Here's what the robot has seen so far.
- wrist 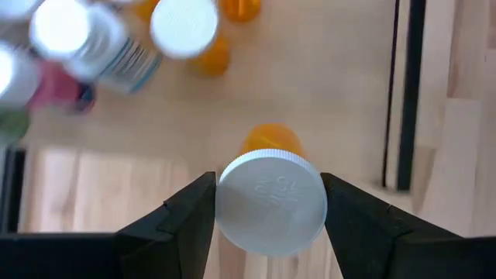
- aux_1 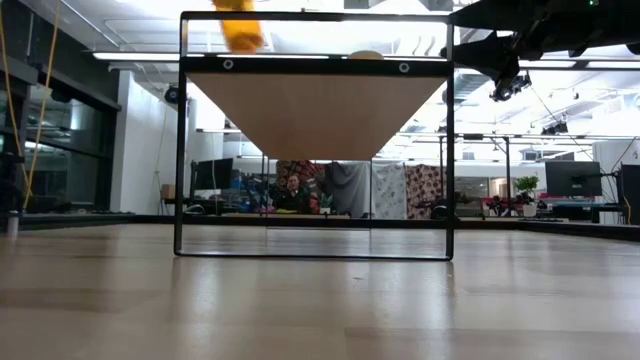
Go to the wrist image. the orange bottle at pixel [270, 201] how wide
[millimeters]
About 42 mm.
